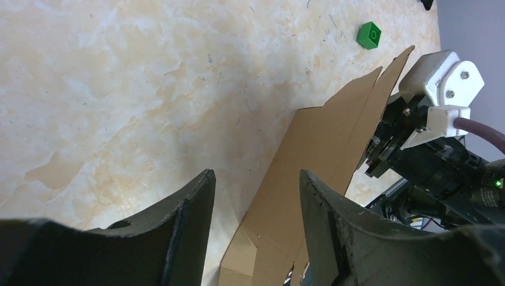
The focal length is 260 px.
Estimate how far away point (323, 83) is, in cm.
40.1
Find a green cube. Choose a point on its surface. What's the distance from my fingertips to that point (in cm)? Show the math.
Where the fingertips would meet: at (256, 176), depth ~ 14.9 cm
Green cube: at (368, 36), depth ~ 42.7 cm
Forward = object depth - fingertip depth = 42.7 - 14.9 = 27.8 cm
Right of the fingertips ~ 18.8 cm
Down from the fingertips ~ -19.8 cm
Straight-line distance = sqrt(forward**2 + right**2 + down**2) = sqrt(27.8**2 + 18.8**2 + (-19.8)**2) = 39.0 cm
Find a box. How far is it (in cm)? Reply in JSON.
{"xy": [332, 128], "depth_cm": 24.8}
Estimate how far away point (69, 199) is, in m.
0.231
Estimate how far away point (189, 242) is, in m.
0.092
